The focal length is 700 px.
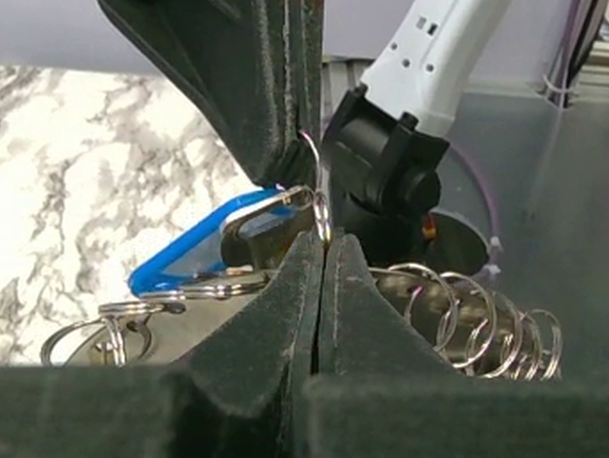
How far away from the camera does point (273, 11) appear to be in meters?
0.15

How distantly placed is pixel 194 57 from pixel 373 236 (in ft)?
1.28

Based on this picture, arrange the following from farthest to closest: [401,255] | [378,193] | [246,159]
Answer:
[401,255], [378,193], [246,159]

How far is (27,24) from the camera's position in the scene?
2.538 ft

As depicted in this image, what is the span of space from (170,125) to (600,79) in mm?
545

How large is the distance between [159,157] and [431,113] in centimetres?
29.4

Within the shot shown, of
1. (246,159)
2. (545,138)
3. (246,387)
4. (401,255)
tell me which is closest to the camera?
(246,387)

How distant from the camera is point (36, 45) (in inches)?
31.13

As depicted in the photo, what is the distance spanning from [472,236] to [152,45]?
19.61 inches

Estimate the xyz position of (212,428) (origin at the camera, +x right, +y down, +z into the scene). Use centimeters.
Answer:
(-0.6, 1.2, 4.5)

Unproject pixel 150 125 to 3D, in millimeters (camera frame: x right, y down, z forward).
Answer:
(-153, -104, 704)

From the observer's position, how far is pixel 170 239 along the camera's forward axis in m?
0.59

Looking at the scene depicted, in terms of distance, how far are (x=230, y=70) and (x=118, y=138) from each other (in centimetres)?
55.4

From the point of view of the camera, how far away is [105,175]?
64.4cm

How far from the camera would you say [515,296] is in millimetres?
580

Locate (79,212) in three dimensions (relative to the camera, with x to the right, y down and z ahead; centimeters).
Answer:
(-19.0, -1.5, 60.7)

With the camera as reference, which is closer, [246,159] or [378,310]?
[378,310]

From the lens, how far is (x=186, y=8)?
17.4 cm

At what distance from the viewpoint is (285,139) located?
14.8cm

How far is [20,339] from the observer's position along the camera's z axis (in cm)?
51.3

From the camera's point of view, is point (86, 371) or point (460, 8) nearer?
point (86, 371)

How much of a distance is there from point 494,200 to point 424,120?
0.22 meters

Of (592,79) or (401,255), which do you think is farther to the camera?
(592,79)
